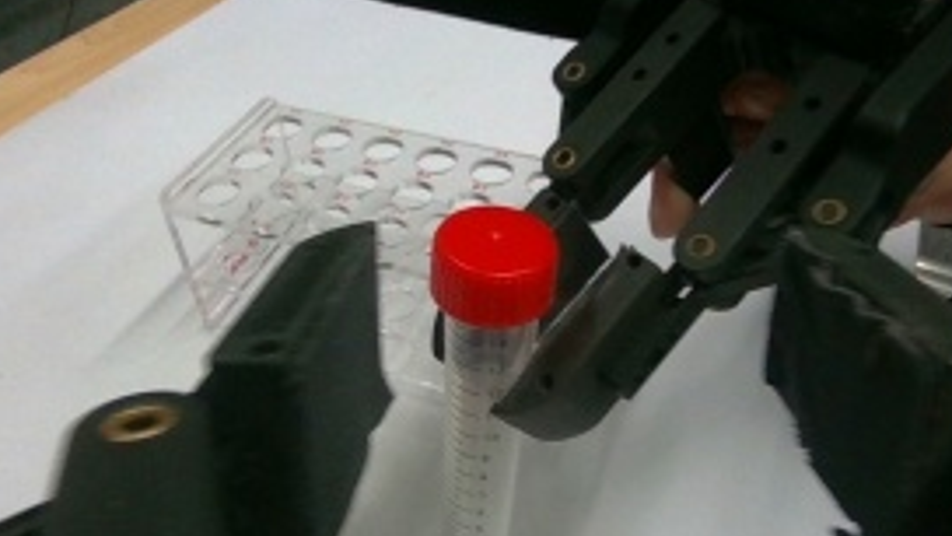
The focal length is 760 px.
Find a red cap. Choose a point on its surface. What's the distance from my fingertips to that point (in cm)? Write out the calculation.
Where the fingertips would meet: pixel (572, 307), depth ≈ 11.4 cm
Red cap: pixel (495, 253), depth ≈ 12.8 cm
Forward = object depth − fingertip depth = 12.8 − 11.4 = 1.4 cm
Right of the fingertips ≈ -1.2 cm
Down from the fingertips ≈ -0.8 cm
Distance = √(forward² + right² + down²) = √(1.4² + (-1.2)² + (-0.8)²) = 2.0 cm
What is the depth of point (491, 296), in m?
0.125
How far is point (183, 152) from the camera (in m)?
0.436
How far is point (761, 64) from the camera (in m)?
0.170
